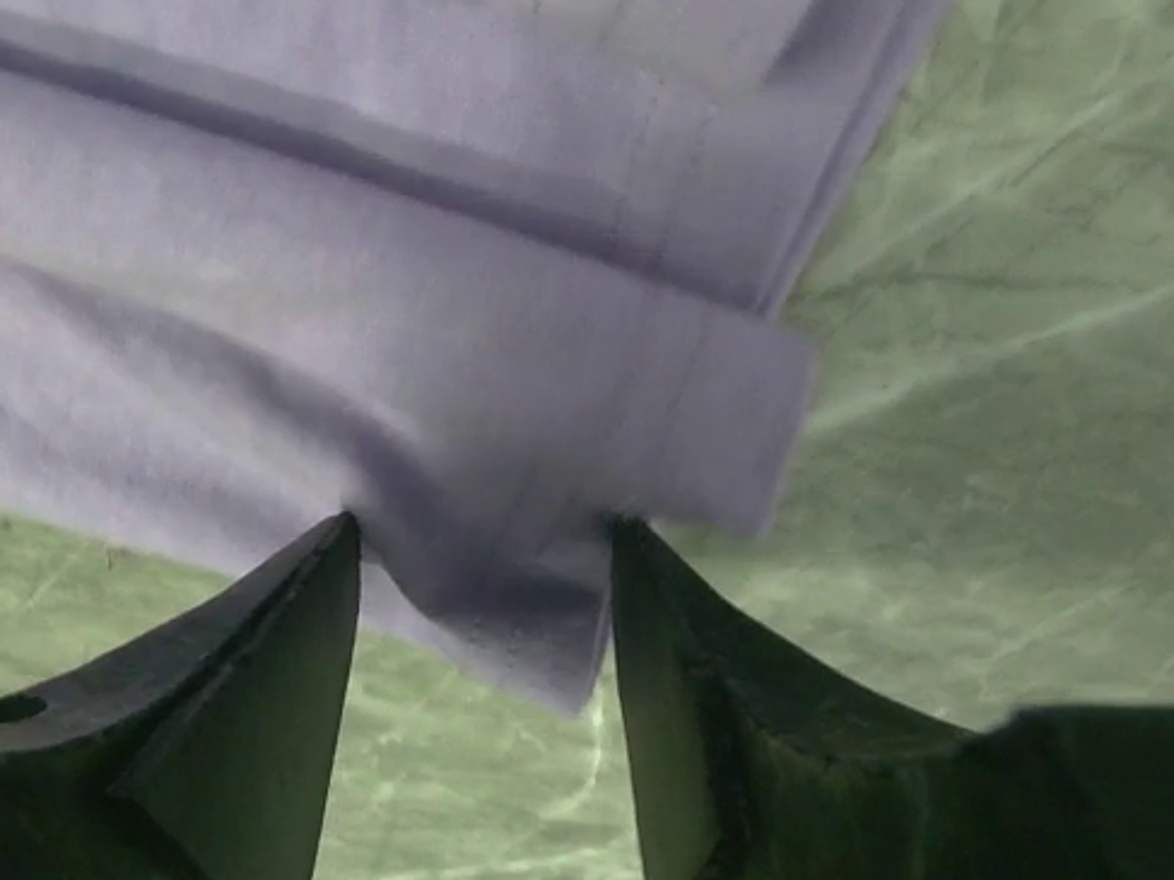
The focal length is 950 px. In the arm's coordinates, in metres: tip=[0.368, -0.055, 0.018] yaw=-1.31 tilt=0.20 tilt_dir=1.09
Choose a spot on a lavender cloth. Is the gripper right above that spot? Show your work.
Lavender cloth: at (461, 268)
Where the gripper would land: (480, 539)
Offset right in the image: about 0.001 m
Offset up in the image: about 0.053 m
Image right, in the arm's axes = (cos(yaw), sin(yaw)) = (cos(-1.31), sin(-1.31)) = (0.258, -0.966)
Image up, in the arm's axes = (-sin(yaw), cos(yaw)) = (0.966, 0.258)
Move = offset right * image right + offset up * image up = 0.001 * (0.258, -0.966) + 0.053 * (0.966, 0.258) = (0.051, 0.013) m
Target = tip + move = (0.368, -0.055) + (0.051, 0.013) = (0.419, -0.042) m
Length of the move = sqrt(0.051^2 + 0.013^2) = 0.053 m
Lined up (within 0.02 m)? 0.053 >= 0.02, so no
